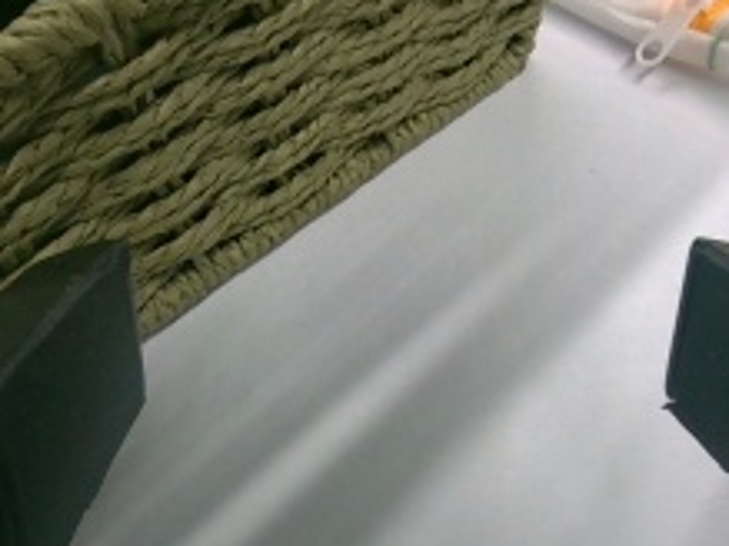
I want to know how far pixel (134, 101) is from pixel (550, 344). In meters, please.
0.088 meters
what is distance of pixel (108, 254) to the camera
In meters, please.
0.099 meters
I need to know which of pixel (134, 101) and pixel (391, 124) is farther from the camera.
pixel (391, 124)
